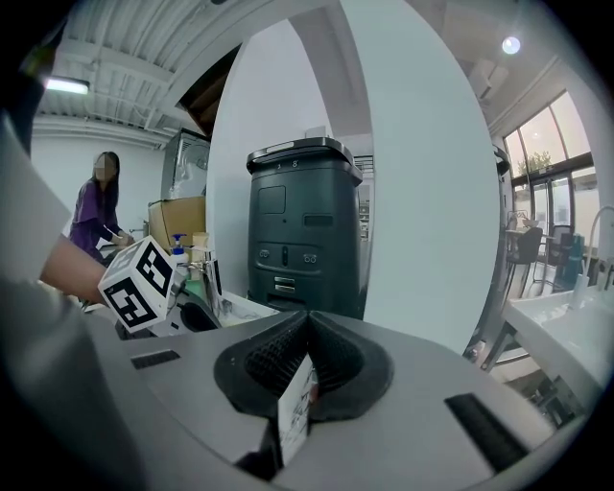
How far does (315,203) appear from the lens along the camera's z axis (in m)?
0.576

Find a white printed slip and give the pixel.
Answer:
(293,410)

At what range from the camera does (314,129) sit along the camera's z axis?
5.144 feet

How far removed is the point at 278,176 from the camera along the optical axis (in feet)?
2.030

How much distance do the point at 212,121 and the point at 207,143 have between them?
2.493 ft

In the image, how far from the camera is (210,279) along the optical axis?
0.274 m

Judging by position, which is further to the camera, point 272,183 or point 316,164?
point 272,183

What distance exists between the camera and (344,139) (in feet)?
14.788

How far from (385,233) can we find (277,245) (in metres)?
0.519

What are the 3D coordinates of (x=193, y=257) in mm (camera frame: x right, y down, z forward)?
(-305, 43, 325)

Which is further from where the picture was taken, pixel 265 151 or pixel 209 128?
pixel 209 128

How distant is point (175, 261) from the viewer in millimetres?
303

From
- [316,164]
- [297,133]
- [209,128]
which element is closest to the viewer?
[316,164]

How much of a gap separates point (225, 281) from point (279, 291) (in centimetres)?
37.3

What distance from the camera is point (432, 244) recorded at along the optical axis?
0.171 m

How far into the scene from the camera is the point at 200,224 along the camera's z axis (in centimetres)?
74.9

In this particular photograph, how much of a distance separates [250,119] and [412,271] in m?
1.246

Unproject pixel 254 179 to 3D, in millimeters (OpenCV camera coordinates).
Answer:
(-275, -315, 687)
